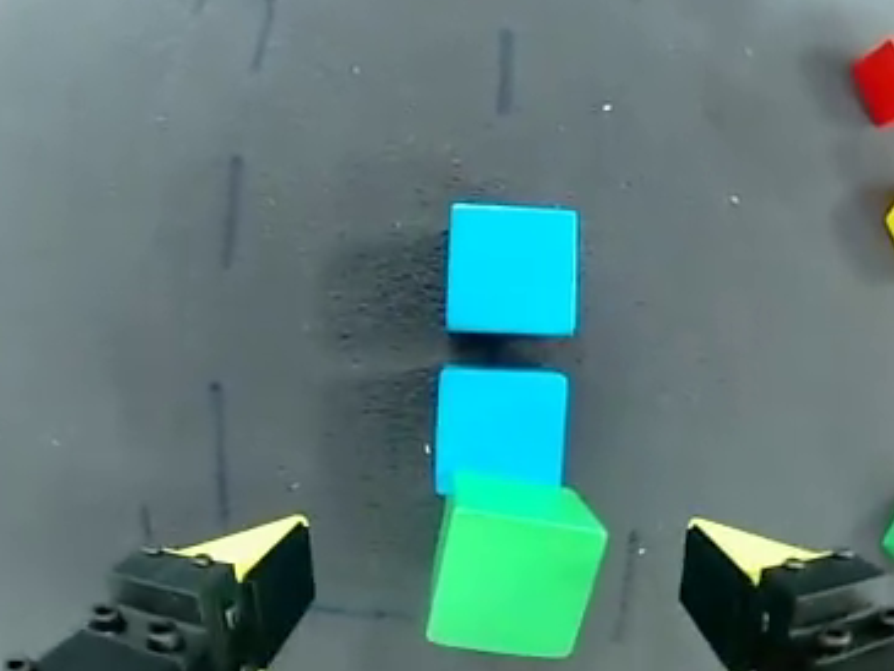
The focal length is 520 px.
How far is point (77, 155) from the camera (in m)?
0.14
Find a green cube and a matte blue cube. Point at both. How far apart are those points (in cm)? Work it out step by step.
Green cube: pixel (518, 559), depth ≈ 9.0 cm
Matte blue cube: pixel (513, 253), depth ≈ 11.9 cm
Difference across the image ≈ 6.1 cm
Depth difference = 11.9 − 9.0 = 2.9 cm
Total distance = √(difference across the image² + depth difference²) = √(6.1² + 2.9²) = 6.8 cm
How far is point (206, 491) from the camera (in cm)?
14.0
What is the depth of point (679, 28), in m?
0.15
